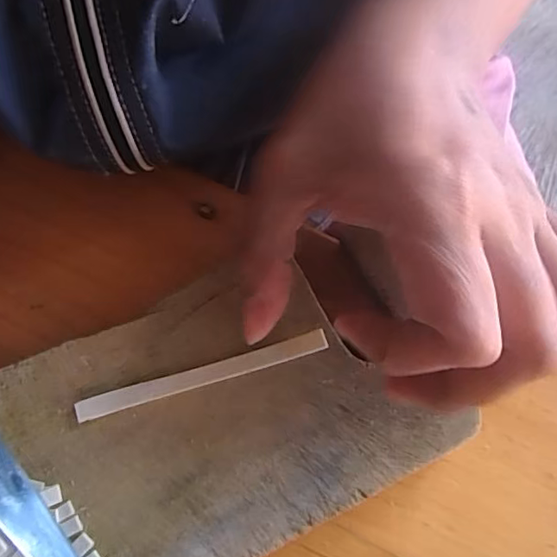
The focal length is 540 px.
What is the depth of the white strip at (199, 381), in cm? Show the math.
Edges: (75, 413), (327, 338)
Real span ≈ 9.6 cm
Span in pixels = √((327 − 75)² + (413 − 338)²) = 263 px
Depth = focal length × real span ÷ span in pixels = 540 × 9.6 ÷ 263 = 19.7 cm
